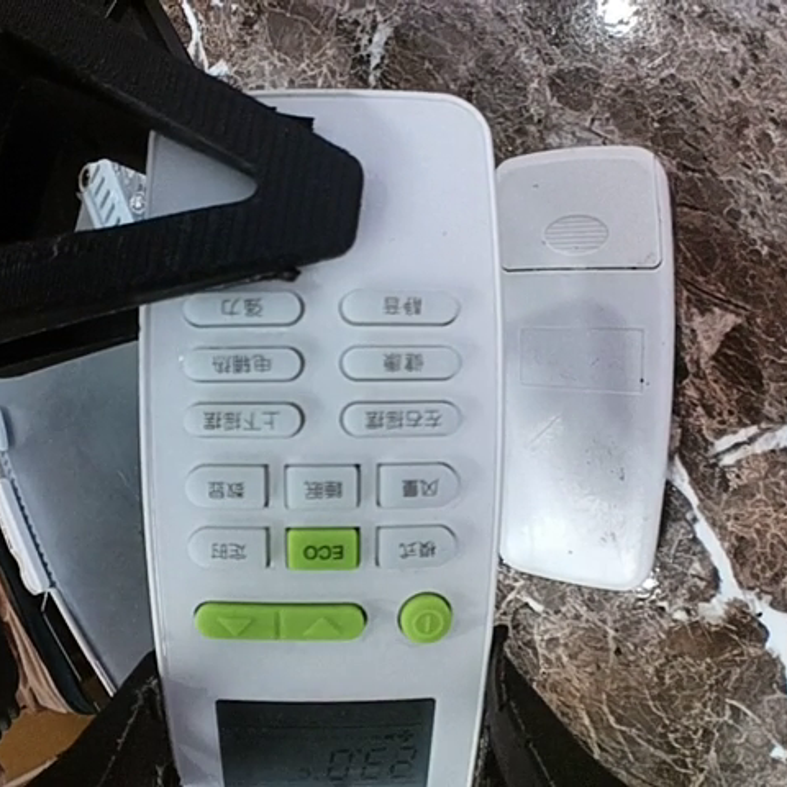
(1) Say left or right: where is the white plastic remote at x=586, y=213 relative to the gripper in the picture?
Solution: right
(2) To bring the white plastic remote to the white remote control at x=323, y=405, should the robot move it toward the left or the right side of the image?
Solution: left
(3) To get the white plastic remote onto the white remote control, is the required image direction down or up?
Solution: down
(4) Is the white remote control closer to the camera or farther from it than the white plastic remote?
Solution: closer
